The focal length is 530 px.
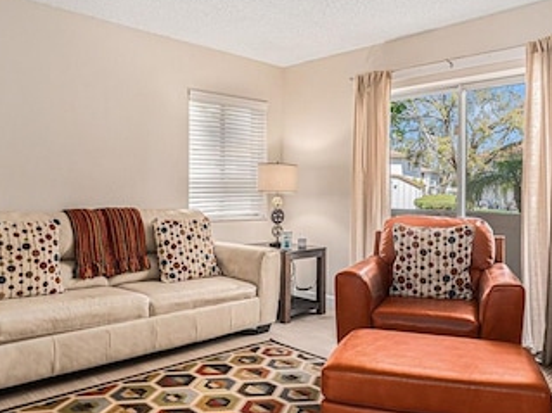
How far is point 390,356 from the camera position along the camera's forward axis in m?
2.16

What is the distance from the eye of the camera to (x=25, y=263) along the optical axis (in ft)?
11.0

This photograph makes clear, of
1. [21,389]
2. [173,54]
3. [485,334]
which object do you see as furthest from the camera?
[173,54]

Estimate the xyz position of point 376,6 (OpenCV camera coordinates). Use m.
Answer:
(0.72, -1.43, 3.70)

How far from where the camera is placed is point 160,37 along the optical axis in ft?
15.0

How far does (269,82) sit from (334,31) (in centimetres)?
125

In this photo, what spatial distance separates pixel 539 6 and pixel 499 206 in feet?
4.84

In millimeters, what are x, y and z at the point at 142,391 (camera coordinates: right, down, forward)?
(-717, 1015, 2996)

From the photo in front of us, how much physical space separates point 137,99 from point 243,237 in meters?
1.66

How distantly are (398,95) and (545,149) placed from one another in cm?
149

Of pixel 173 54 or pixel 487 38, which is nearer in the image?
pixel 487 38

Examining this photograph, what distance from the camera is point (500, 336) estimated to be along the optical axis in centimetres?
257

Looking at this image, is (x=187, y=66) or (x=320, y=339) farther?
(x=187, y=66)

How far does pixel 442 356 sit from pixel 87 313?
2.06 metres

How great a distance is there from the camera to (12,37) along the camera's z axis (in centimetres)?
382

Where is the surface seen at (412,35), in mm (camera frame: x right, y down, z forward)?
(1154, -1435, 4333)

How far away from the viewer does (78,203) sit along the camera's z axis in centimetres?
416

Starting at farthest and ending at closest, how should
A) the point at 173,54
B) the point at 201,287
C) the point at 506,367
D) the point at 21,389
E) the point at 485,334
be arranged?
the point at 173,54 > the point at 201,287 > the point at 21,389 > the point at 485,334 > the point at 506,367

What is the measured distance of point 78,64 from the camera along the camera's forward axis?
413 cm

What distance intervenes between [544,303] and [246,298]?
2.10 metres

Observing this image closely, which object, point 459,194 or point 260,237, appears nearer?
point 459,194

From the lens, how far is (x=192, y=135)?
4.88m

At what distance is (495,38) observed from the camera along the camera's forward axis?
3761mm
